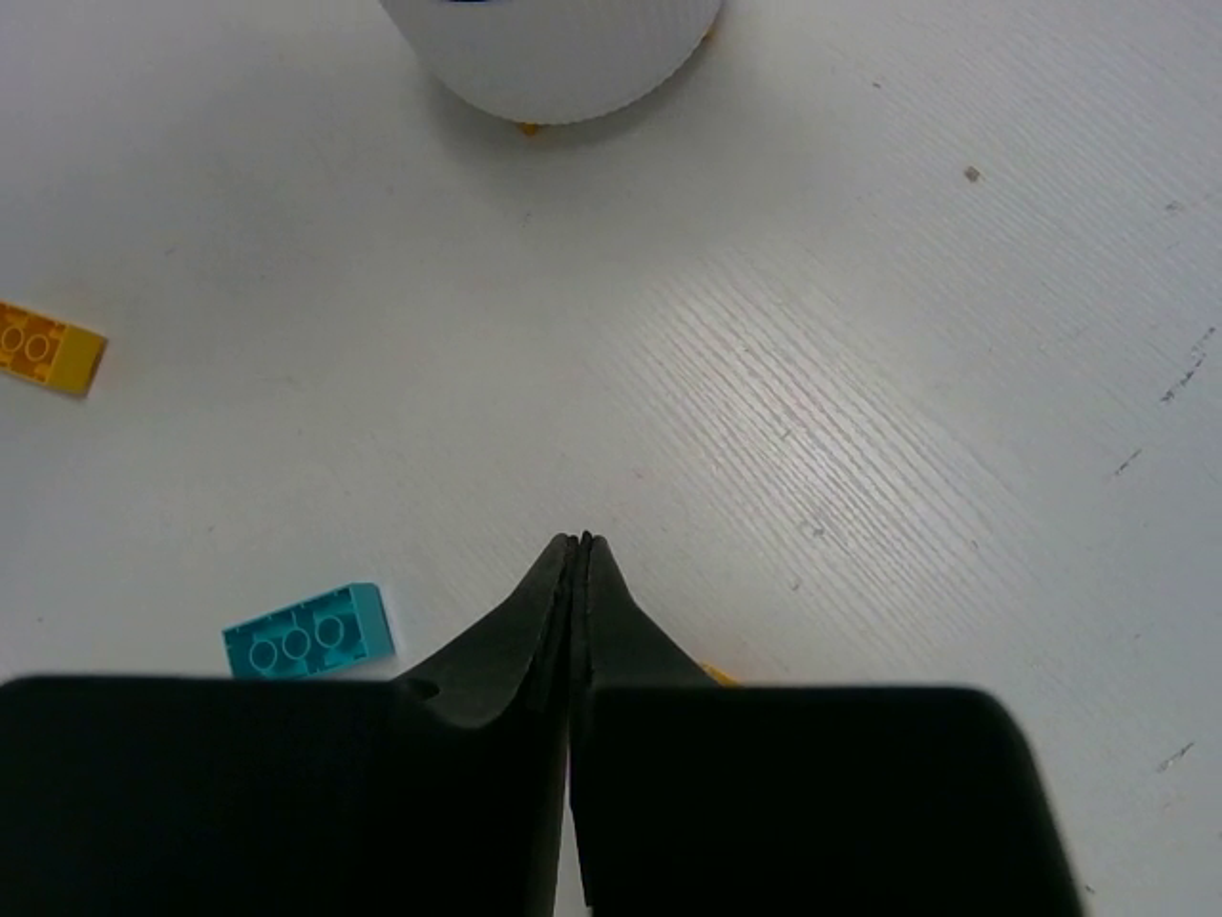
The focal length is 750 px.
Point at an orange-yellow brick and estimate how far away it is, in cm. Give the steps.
Location: (48, 352)
Endpoints: (34, 380), (54, 319)
Size in the image = √((54 − 34)² + (380 − 319)²) = 64 px
Actual size ≈ 3.3 cm
Distance from the camera = focal length × actual size ÷ size in the image = 750 × 3.3 ÷ 64 = 38.7 cm
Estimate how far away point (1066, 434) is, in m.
0.279
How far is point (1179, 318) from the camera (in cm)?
27.6
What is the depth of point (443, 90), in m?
0.353
